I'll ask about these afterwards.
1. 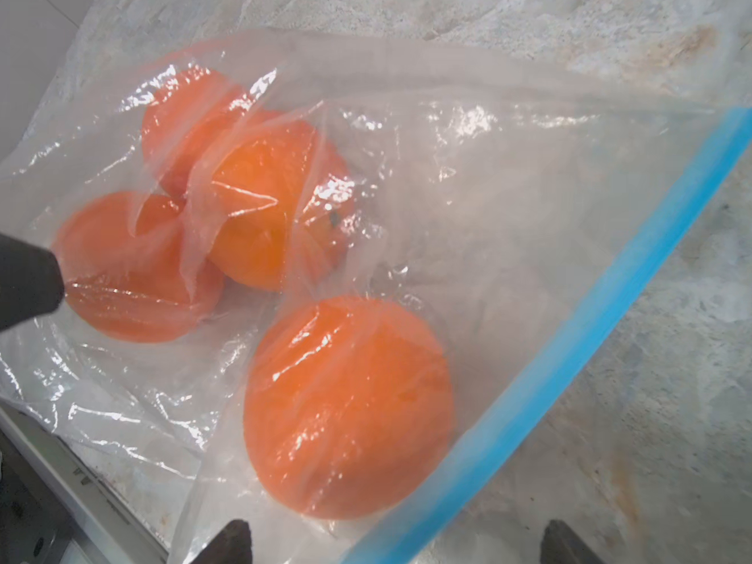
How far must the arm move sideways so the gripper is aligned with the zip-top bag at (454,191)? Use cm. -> The off-center distance of the zip-top bag at (454,191) from the gripper centerline is 3.0 centimeters right.
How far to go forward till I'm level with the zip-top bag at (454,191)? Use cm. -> To be level with the zip-top bag at (454,191), the gripper must still advance 14.6 centimeters.
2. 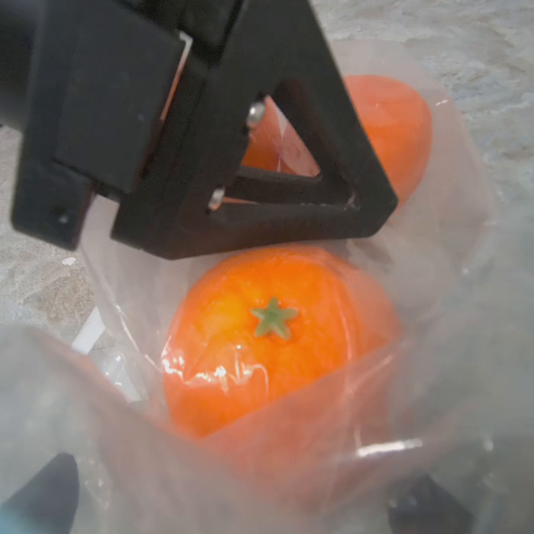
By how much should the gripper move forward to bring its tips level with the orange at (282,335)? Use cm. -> Only counting the approach direction, the orange at (282,335) is forward of the fingertip plane by 1.8 centimeters.
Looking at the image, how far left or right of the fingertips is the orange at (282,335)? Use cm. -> Taken left-right from the claw, the orange at (282,335) is located 1.5 centimeters right.
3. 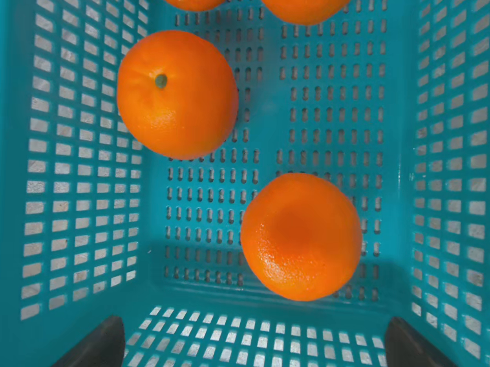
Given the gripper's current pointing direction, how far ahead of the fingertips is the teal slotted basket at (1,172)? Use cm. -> Along where the gripper points, the separation between its tips and the teal slotted basket at (1,172) is 5.3 centimeters.
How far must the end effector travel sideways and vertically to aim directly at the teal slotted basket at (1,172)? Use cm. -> Pointing the fingers straight at the teal slotted basket at (1,172) calls for a shift of 12.5 centimeters left and 3.1 centimeters up.
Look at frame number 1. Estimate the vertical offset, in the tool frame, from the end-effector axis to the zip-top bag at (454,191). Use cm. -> To bring the jaws onto the zip-top bag at (454,191) vertically in the wrist view, the gripper should travel 5.2 centimeters up.
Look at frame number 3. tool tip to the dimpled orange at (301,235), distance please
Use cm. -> The distance separating the dimpled orange at (301,235) from the fingertips is 5.9 centimeters.
